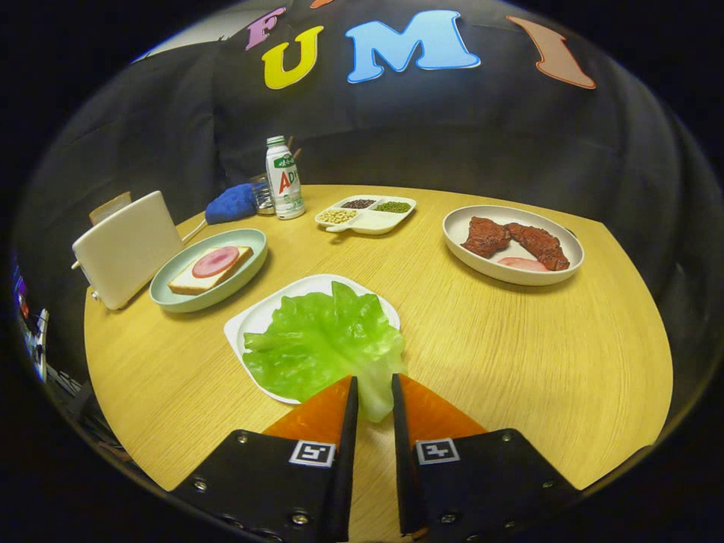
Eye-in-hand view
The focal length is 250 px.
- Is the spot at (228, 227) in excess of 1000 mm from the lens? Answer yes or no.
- no
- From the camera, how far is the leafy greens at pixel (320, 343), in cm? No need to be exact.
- ~16 cm
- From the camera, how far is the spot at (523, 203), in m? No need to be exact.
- ~0.46 m
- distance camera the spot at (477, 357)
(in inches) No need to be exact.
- ~7 in
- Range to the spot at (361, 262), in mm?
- ~332 mm
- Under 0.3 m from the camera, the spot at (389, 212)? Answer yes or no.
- no
